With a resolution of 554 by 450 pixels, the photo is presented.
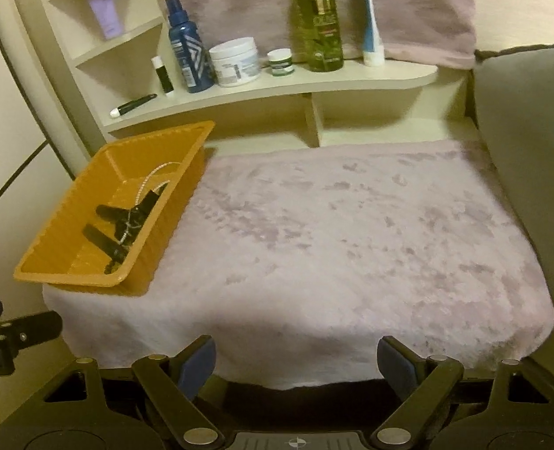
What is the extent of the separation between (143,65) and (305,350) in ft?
1.669

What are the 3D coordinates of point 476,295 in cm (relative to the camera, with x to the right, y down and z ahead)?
(16.9, 5.7, 23.8)

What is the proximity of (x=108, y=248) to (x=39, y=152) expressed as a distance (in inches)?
16.08

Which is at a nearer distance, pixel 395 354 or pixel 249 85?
pixel 395 354

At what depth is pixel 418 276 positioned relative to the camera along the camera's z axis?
0.876ft

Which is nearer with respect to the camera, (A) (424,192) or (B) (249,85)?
(A) (424,192)

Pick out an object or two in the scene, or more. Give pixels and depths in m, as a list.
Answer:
- towel-covered counter [341,239]: 0.317 m

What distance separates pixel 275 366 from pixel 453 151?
339mm

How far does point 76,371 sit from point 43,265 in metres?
0.374

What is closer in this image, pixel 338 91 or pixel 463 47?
pixel 463 47

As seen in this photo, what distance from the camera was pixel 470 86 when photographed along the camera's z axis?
0.397 meters

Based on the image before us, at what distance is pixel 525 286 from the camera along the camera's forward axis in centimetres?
22.8

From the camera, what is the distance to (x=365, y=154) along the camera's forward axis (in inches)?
16.08

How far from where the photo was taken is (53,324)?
177mm

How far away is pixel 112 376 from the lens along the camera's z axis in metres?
0.076

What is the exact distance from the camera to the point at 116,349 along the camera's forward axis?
374 mm

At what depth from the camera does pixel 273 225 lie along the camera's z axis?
1.152 ft

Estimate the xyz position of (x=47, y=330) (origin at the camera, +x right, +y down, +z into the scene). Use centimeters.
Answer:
(-15.3, 6.5, 17.1)
